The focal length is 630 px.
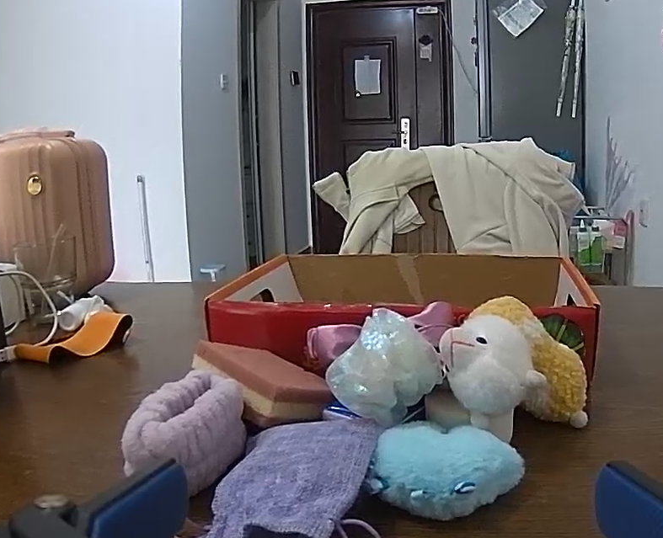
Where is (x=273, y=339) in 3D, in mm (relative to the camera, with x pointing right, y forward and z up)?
(-49, 519, -58)

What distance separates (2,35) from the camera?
311.7 cm

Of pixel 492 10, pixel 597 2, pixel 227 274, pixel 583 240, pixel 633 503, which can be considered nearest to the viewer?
pixel 633 503

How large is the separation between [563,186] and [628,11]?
1155 millimetres

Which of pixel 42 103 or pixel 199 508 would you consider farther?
pixel 42 103

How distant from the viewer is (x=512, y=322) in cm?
39.8

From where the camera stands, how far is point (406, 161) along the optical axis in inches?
54.26

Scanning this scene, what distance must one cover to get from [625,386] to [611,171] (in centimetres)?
214.9

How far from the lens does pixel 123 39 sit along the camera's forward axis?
2.954 metres

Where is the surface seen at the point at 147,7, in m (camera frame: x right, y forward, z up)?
(-0.949, 2.898, 1.327)

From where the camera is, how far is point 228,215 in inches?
142.97

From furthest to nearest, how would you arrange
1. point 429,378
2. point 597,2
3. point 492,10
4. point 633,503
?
1. point 492,10
2. point 597,2
3. point 429,378
4. point 633,503

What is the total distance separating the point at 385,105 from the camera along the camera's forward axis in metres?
4.891

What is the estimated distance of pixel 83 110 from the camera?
10.095 ft

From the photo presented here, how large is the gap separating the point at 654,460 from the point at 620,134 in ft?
7.041

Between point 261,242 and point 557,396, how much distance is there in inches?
159.72

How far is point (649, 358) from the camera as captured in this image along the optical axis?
20.77 inches

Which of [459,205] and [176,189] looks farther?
[176,189]

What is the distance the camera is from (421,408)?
399mm

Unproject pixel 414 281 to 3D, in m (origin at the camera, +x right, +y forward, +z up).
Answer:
(0.094, 0.708, -0.014)

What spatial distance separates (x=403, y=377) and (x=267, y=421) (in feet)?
0.312

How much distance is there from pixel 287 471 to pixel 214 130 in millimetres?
3284
